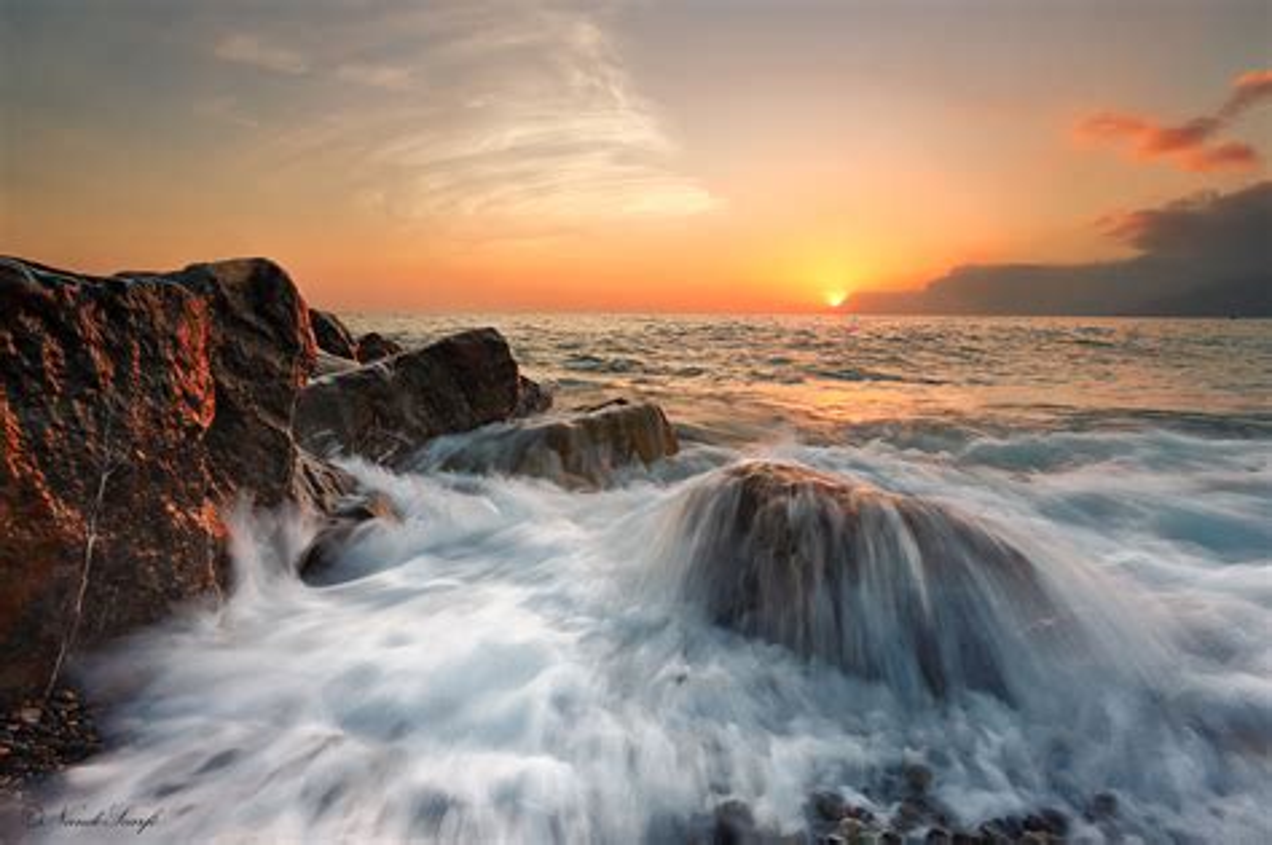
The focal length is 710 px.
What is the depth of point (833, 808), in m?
2.563
